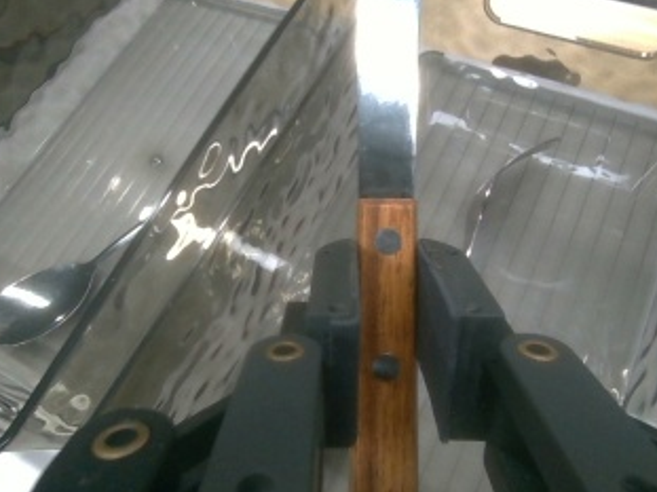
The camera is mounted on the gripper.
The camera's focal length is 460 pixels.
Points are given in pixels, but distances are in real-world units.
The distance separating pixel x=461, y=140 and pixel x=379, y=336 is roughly 178 mm.
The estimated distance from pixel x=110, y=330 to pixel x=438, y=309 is 122 mm.
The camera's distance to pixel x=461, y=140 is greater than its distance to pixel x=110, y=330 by 82 mm.
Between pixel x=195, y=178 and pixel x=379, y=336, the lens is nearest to pixel x=379, y=336.
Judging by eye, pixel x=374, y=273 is 85 mm from the camera.
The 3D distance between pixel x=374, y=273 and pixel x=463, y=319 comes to 22 mm.
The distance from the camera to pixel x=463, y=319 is 66 mm.
